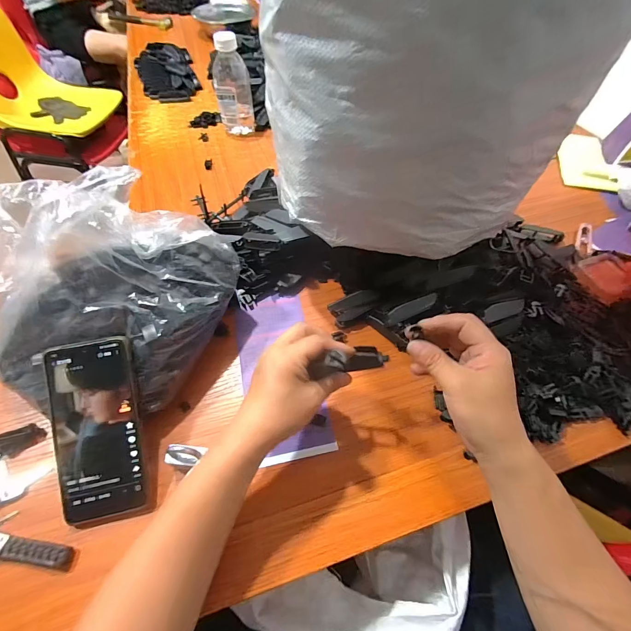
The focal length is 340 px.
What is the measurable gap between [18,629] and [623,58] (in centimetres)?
120.1

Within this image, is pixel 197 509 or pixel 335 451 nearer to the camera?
pixel 197 509

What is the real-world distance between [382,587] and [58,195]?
57.0 cm

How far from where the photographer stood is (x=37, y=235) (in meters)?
0.308

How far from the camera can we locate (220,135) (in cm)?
74.5

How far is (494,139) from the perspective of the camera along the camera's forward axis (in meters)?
0.290

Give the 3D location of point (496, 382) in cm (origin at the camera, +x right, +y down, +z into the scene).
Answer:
(13.9, 5.1, 25.9)

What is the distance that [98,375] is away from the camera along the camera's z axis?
32.9 cm

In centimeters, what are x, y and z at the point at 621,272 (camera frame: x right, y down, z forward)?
(45.8, -6.4, 50.5)

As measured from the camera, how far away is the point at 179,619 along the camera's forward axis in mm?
246

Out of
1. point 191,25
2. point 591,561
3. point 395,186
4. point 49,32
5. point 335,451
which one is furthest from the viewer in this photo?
point 49,32

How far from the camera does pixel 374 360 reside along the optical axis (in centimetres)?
32.2

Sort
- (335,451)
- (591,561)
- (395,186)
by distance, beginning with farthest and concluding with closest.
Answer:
(335,451) → (395,186) → (591,561)

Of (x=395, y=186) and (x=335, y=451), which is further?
(x=335, y=451)

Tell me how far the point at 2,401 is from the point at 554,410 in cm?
63.4

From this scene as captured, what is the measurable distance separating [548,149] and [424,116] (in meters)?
0.160

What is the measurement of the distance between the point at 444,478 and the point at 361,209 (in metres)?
0.294

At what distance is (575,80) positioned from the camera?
0.266m

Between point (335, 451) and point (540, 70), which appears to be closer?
point (540, 70)

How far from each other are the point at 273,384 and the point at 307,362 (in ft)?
0.112

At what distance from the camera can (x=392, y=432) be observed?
37.8cm

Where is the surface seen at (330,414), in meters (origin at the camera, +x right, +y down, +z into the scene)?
(0.017, 0.114, 0.387)

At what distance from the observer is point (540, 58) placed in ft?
0.800
